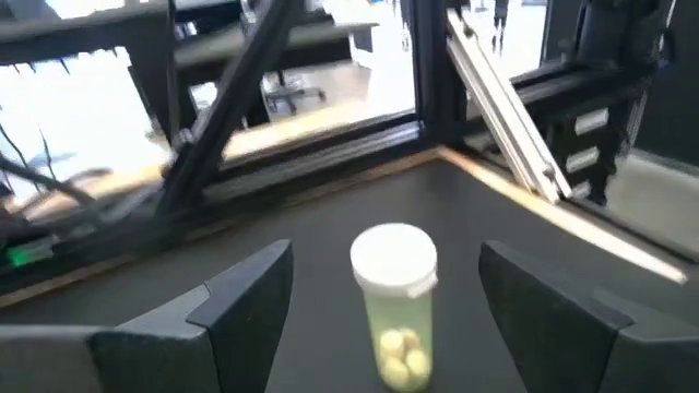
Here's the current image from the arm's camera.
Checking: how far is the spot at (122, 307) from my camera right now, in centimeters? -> That's 19.3 centimeters.
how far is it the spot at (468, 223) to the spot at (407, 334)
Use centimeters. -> Somewhere around 11.3 centimeters.
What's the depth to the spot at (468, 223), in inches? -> Estimated at 8.3 inches.
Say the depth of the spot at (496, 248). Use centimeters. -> Estimated at 9.7 centimeters.
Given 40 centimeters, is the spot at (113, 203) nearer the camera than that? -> Yes
